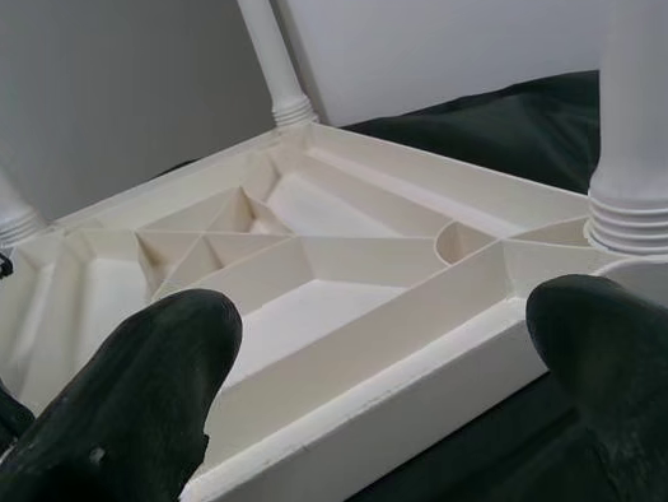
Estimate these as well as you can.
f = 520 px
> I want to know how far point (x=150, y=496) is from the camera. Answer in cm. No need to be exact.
Roughly 7 cm
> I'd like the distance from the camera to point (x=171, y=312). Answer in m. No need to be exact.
Roughly 0.08 m
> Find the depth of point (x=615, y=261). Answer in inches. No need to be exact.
Roughly 7 in
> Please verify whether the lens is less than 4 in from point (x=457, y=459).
No
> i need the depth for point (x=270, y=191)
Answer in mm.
Roughly 560 mm
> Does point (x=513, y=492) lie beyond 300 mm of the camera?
No
